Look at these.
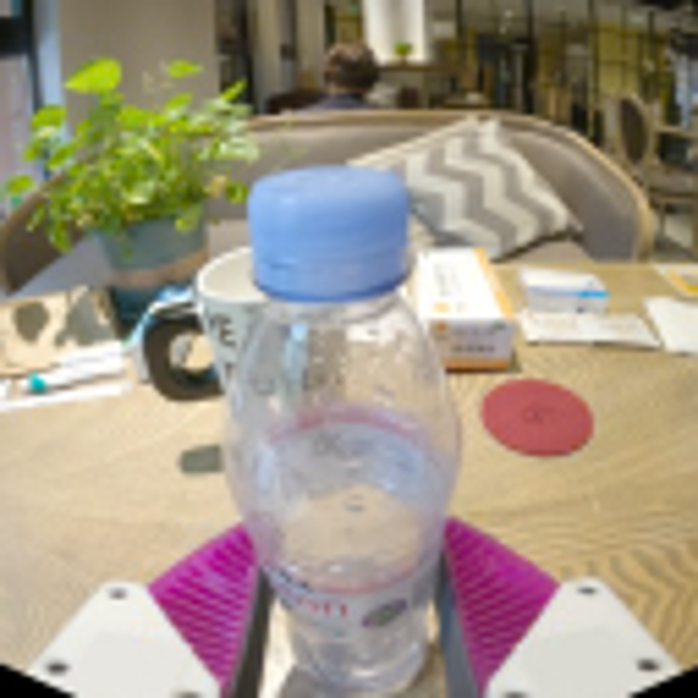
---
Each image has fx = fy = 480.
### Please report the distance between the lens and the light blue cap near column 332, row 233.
about 0.074 metres

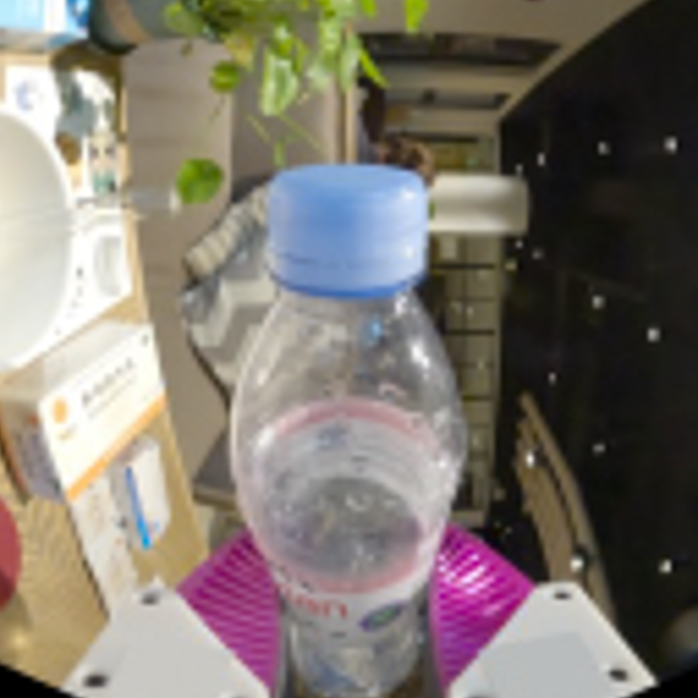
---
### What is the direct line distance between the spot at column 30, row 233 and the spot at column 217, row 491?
about 1.026 metres

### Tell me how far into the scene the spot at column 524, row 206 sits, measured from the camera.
about 4.857 metres

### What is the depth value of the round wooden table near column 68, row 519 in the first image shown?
about 0.270 metres

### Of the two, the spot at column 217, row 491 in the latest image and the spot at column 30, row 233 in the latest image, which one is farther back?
the spot at column 217, row 491 in the latest image

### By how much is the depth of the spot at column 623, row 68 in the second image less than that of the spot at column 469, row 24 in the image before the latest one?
2.566 metres

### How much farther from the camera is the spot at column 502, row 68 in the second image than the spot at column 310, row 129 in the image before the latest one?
2.409 metres

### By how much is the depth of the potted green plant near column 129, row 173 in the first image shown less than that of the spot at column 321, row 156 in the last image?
0.824 metres

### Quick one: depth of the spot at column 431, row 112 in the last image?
about 5.542 metres

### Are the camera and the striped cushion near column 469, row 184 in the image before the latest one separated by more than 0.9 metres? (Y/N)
Y

